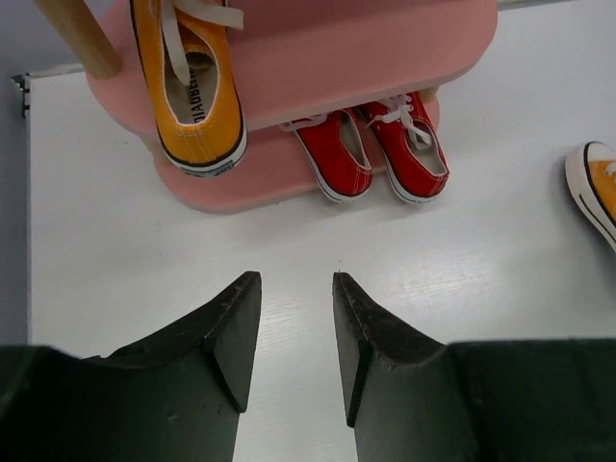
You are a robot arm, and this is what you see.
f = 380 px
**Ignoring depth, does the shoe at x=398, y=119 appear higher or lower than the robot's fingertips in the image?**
higher

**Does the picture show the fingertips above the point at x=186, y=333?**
yes

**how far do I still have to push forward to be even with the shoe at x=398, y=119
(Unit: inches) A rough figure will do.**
about 12 in

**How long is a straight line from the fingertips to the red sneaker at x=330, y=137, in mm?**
about 334 mm

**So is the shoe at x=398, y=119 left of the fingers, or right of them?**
right

